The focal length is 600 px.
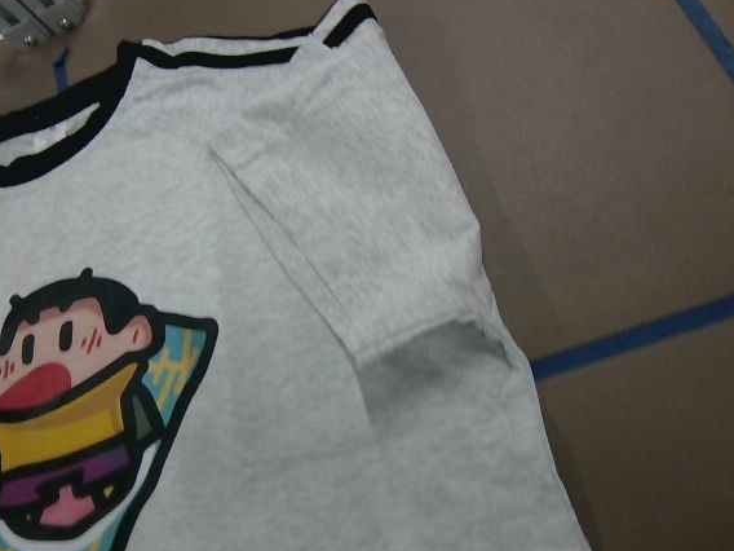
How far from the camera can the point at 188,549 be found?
0.963 ft

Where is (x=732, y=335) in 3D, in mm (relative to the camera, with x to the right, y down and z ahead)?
(157, 26, 258)

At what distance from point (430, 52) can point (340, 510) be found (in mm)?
263

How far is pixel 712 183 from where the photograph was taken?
28.4 centimetres

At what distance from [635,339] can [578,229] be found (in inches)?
2.35

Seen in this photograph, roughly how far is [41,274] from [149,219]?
8.2 centimetres

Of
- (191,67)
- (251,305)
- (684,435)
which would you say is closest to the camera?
(684,435)

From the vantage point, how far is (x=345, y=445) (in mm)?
288

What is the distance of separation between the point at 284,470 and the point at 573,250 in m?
0.177

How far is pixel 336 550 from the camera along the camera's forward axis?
272 millimetres

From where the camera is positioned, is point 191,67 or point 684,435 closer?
point 684,435

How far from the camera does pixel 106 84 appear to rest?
431mm

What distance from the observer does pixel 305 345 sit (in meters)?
0.313

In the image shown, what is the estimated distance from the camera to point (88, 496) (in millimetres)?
320

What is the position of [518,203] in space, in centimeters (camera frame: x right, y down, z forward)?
(7.8, -3.7, 30.9)

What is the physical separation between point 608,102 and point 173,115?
271 mm

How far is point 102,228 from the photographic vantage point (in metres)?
0.386

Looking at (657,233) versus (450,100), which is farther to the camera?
(450,100)

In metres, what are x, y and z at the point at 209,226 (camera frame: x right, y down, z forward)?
(-0.095, -0.029, 0.360)

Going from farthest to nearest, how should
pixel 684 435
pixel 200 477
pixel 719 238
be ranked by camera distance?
pixel 200 477
pixel 719 238
pixel 684 435

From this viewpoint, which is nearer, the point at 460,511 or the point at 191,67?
the point at 460,511

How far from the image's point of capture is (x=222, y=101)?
39.1cm

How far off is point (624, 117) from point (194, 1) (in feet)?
1.042
